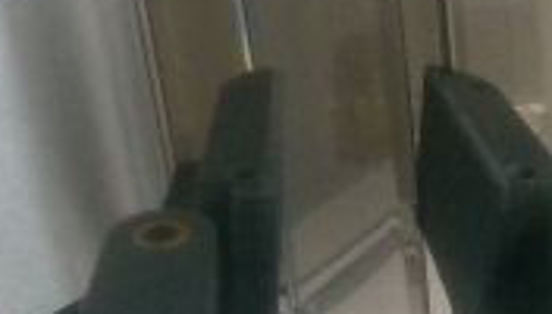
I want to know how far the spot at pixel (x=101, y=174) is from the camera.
5.7 inches

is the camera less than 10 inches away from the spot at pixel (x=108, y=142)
yep

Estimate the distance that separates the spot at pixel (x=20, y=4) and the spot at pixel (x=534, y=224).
3.9 inches

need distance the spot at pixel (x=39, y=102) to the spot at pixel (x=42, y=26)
0.6 inches

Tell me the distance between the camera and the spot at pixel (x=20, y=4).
4.9 inches

